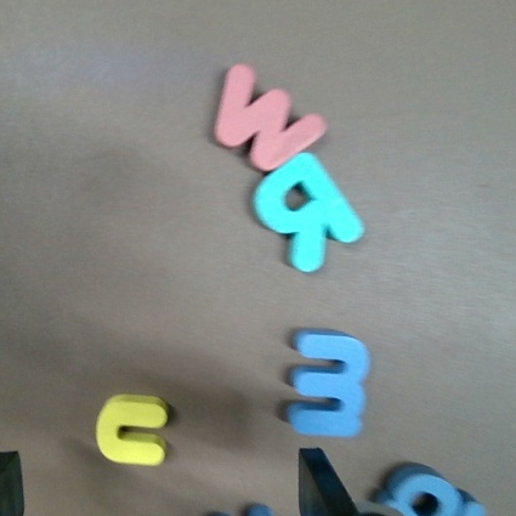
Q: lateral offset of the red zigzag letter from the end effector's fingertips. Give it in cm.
Probably 2.8 centimeters right.

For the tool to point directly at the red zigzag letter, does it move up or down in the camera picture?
Up from the camera's view.

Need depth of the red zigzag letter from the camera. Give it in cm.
The red zigzag letter sits about 15.0 centimeters away.

